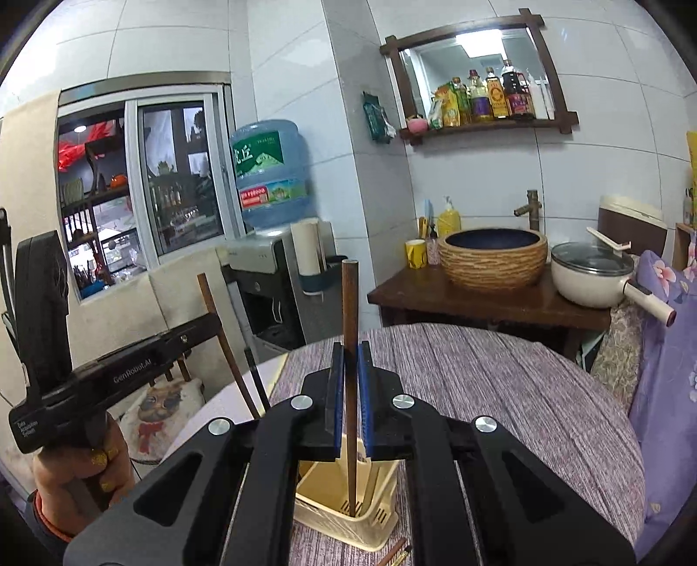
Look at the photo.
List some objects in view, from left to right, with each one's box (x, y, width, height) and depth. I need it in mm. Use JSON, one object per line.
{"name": "blue water jug", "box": [230, 120, 86, 109], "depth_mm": 781}
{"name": "paper towel roll", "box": [291, 218, 34, 58], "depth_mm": 810}
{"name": "yellow mug", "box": [405, 239, 22, 30], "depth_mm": 1048}
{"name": "yellow soap bottle", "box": [437, 196, 24, 41], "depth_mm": 1022}
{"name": "woven basin sink", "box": [439, 228, 109, 64], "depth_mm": 641}
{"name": "glass sauce bottle", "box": [452, 77, 20, 48], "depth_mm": 767}
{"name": "glass sauce bottle", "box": [469, 69, 25, 52], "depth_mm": 747}
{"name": "glass sauce bottle", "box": [486, 67, 24, 51], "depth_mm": 704}
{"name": "glass sauce bottle", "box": [502, 59, 32, 60], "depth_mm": 624}
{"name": "bronze faucet", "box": [514, 190, 28, 41], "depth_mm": 771}

